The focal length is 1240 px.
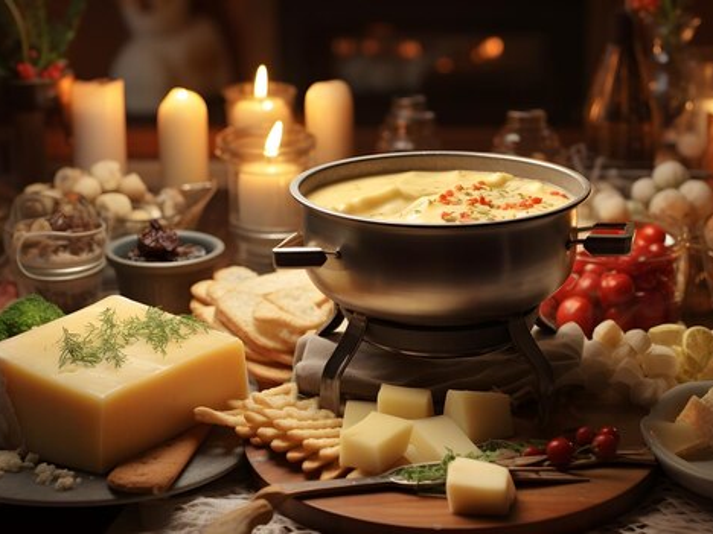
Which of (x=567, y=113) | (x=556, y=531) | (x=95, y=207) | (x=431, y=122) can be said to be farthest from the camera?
(x=567, y=113)

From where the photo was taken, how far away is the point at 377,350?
1.80 m

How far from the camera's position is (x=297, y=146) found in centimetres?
243

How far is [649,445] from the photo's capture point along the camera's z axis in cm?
163

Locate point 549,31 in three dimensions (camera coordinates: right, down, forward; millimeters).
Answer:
(706, -865, 4507)

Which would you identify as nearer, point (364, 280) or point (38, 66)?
point (364, 280)

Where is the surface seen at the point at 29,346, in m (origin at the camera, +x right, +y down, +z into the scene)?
(-0.45, 0.11, 1.71)

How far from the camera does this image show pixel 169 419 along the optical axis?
1.69 meters

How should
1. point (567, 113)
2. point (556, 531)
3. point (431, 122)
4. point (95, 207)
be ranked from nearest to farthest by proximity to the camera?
point (556, 531) < point (95, 207) < point (431, 122) < point (567, 113)

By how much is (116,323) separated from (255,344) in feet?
0.89

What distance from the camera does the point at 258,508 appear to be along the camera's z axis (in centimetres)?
149

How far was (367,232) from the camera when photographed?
159 centimetres

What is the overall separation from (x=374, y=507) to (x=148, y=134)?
254cm

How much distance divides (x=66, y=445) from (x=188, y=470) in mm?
162

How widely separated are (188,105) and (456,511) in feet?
4.48

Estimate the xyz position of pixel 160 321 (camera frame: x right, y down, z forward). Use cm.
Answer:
(-28, 8, 176)

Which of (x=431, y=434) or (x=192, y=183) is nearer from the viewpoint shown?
(x=431, y=434)

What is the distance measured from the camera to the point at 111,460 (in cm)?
162

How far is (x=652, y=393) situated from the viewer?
177cm

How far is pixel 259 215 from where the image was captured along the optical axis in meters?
2.42

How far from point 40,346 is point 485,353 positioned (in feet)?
2.02

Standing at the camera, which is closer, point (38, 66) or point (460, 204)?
point (460, 204)

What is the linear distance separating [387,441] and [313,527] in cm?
14
